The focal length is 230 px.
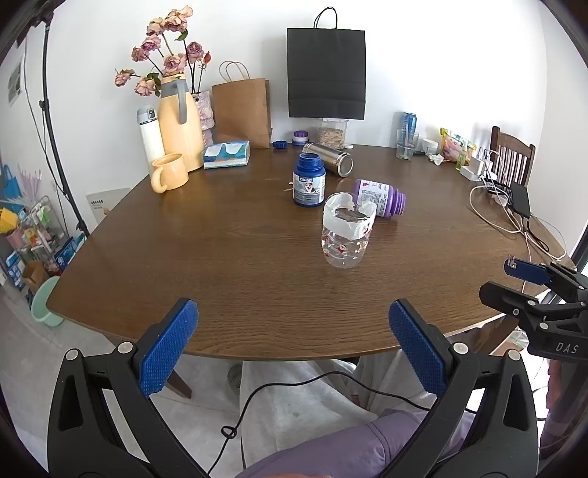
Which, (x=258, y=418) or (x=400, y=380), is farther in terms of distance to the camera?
(x=400, y=380)

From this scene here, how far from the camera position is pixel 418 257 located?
331 millimetres

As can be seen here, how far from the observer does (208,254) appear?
0.344 m

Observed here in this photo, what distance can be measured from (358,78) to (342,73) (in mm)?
52

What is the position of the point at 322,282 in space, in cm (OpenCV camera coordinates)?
(4.1, 6.6, 29.9)

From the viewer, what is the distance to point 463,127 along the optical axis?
0.735m

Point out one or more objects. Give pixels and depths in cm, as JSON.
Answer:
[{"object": "blue jar", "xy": [309, 181], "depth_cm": 41.1}, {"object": "yellow mug", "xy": [169, 177], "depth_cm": 50.8}, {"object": "purple bottle", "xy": [380, 198], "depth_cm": 38.4}, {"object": "yellow jug", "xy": [179, 124], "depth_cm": 52.6}, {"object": "brown table", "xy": [220, 257], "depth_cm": 33.7}]

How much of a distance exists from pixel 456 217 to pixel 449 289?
24.6cm

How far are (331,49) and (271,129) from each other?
14.99 inches

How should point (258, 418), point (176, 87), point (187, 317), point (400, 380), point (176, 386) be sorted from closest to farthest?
1. point (187, 317)
2. point (258, 418)
3. point (400, 380)
4. point (176, 87)
5. point (176, 386)

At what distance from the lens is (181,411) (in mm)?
674

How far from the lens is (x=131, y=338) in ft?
0.704

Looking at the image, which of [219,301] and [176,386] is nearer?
[219,301]

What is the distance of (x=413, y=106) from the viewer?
0.716 m

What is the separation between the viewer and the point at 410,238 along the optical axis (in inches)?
14.61

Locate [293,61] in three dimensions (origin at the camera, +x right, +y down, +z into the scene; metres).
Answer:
(0.004, -0.536, 0.554)

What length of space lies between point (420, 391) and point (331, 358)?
20.8cm

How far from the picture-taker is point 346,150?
76.0 cm
